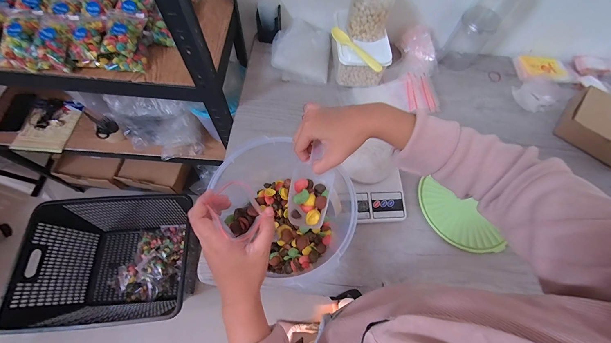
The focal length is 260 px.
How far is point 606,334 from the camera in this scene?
16.3 cm

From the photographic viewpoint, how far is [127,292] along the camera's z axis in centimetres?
113.1

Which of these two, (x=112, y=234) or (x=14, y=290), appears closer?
(x=14, y=290)

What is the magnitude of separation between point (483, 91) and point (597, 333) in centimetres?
72.4

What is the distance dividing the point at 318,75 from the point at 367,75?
0.13 metres

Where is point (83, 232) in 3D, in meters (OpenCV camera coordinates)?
(-0.994, 0.275, 1.154)

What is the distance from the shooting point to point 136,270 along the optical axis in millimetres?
1140

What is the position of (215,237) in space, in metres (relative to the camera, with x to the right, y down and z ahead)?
(-0.095, 0.069, 0.271)

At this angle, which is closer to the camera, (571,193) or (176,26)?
(571,193)

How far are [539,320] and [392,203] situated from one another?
365 mm

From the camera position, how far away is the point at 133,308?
109.3 centimetres

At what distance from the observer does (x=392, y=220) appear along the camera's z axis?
0.54 metres

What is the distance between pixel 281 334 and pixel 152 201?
3.388 ft

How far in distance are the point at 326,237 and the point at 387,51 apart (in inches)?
18.75

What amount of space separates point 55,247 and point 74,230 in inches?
3.79

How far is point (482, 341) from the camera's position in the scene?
0.595 ft

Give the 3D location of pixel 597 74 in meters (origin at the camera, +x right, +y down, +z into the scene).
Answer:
(0.860, -0.287, 0.760)

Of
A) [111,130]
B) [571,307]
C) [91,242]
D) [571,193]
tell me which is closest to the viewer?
[571,307]

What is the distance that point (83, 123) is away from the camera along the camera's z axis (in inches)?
36.46

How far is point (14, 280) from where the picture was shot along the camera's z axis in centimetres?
88.7

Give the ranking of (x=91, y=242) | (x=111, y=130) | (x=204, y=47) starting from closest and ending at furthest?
(x=204, y=47) < (x=111, y=130) < (x=91, y=242)

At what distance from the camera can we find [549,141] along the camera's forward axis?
0.68 m

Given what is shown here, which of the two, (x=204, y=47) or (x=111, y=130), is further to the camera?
(x=111, y=130)
